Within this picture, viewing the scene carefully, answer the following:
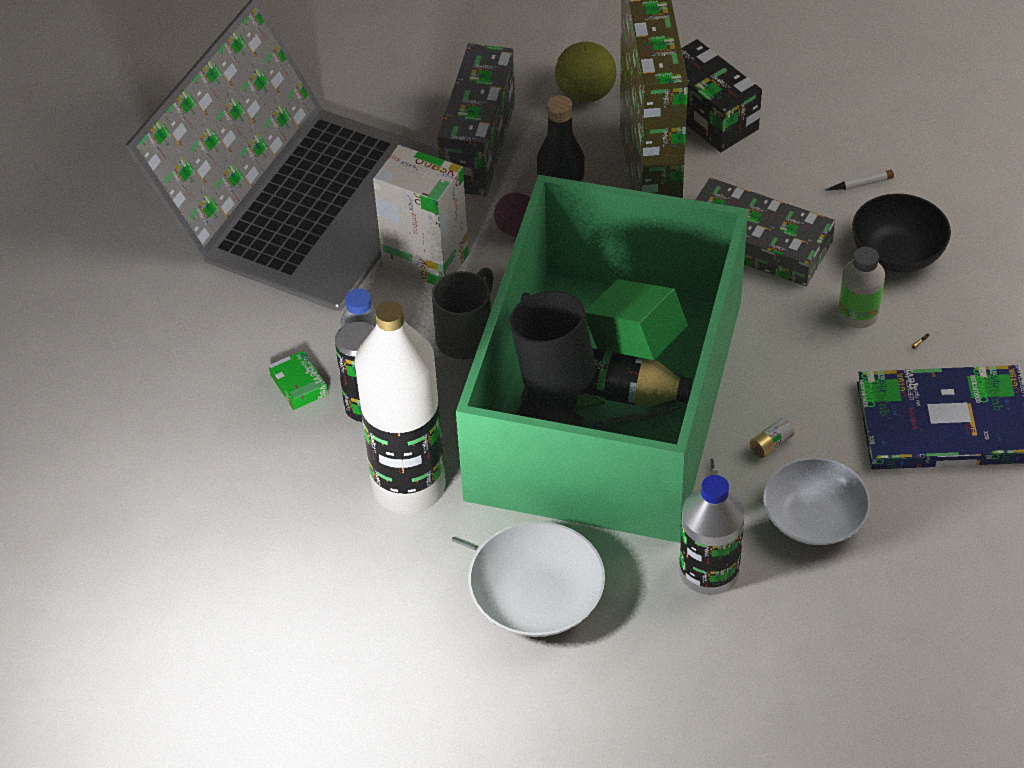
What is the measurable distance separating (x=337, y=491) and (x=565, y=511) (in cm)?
27.5

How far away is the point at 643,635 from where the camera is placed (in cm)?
244.4

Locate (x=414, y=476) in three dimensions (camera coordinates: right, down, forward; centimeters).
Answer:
(-11.2, 10.6, 250.6)

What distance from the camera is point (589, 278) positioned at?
277.5 centimetres

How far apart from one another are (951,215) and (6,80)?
131.5 centimetres

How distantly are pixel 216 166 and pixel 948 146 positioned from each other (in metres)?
0.972

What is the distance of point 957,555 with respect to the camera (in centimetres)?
249.9

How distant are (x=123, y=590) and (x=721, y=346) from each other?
0.757 m

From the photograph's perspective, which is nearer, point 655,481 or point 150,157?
point 655,481

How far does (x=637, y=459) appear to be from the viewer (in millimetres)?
2420

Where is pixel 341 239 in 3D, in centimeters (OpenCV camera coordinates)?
(-22.1, -18.7, 282.6)

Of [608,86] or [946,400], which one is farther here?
[608,86]

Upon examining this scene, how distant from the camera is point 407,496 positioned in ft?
8.310

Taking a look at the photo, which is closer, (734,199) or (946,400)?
(946,400)

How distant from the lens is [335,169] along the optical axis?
2907 mm

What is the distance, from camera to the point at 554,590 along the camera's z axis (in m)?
2.481

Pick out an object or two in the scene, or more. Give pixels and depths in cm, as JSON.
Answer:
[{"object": "laptop", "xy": [267, 168], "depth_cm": 290.1}, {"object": "ball", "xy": [511, 212], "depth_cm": 279.4}]

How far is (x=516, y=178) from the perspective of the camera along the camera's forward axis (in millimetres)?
2903
